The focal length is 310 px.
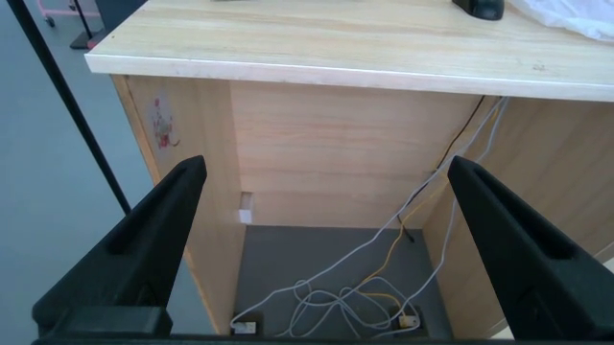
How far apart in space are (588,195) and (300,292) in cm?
87.1

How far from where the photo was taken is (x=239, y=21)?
37.9cm

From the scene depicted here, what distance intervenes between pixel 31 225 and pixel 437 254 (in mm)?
1586

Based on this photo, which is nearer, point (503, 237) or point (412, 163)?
point (503, 237)

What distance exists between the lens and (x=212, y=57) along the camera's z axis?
0.299 meters

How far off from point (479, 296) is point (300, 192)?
0.664m

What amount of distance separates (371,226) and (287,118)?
64.7 cm

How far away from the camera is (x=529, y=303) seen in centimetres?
8.6

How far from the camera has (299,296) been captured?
1.168m

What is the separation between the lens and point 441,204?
1.225 meters

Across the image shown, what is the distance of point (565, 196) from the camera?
2.331 ft

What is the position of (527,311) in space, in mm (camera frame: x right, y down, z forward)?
(58, 36, 87)

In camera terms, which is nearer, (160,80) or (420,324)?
(160,80)

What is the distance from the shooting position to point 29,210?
4.356 ft

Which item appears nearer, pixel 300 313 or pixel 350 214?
pixel 300 313

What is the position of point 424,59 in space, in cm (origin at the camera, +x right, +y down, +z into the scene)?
(11.7, -11.7, 33.0)

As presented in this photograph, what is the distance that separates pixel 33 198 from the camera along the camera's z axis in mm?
1366

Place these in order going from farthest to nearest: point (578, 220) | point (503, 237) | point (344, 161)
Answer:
point (344, 161) → point (578, 220) → point (503, 237)

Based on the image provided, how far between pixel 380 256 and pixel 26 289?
4.143ft

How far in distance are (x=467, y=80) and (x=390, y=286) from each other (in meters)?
1.046

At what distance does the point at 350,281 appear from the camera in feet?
3.988

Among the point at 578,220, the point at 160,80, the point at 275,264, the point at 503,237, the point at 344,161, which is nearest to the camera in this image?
the point at 503,237

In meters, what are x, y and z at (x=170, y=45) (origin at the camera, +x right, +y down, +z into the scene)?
(-0.133, -0.126, 0.314)
